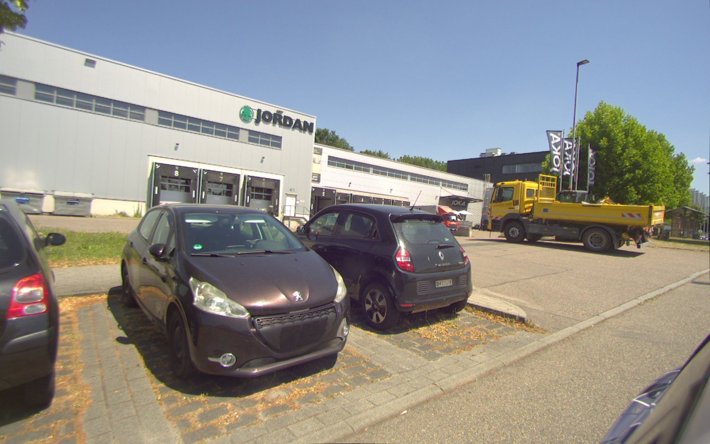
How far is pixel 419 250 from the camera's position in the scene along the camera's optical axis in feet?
15.3

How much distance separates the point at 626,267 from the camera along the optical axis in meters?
10.5

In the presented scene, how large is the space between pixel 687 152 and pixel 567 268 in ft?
126

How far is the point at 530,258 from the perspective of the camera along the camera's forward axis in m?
11.5

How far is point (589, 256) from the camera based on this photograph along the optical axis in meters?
12.6

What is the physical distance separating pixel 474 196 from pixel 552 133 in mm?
34078

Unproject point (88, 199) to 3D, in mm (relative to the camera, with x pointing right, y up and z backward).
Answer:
(-16846, 1114, -23647)

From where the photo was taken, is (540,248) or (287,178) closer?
(540,248)

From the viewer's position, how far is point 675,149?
35274 mm

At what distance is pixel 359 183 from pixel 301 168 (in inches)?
507

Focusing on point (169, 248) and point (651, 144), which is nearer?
point (169, 248)

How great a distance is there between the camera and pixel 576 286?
25.0ft

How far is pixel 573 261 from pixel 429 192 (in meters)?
46.4

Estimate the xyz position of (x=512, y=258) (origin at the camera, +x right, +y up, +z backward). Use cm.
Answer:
(501, -122, -1132)

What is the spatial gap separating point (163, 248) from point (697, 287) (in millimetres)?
10786

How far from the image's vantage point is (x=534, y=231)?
53.9ft

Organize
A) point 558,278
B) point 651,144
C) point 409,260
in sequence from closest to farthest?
1. point 409,260
2. point 558,278
3. point 651,144

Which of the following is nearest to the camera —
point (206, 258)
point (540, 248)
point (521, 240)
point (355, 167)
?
point (206, 258)

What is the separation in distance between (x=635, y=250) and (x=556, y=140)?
13687 mm

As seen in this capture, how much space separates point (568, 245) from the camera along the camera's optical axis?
15609 mm

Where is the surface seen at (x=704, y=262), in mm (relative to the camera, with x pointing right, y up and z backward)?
(11595, -1425, -12026)

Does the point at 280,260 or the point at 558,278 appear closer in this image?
the point at 280,260

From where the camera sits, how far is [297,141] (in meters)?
36.9
